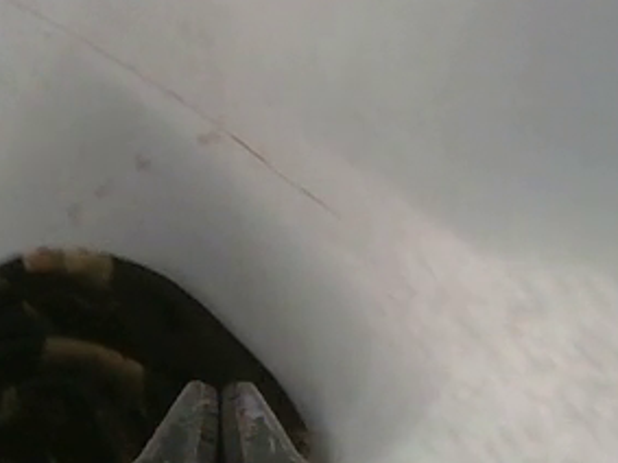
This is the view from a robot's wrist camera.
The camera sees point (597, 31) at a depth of 5.5 in.
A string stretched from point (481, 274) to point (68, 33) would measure 3.8 in.
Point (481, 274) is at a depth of 6.4 in.
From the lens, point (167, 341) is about 7.8 in away.
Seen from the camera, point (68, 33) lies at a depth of 7.6 in.
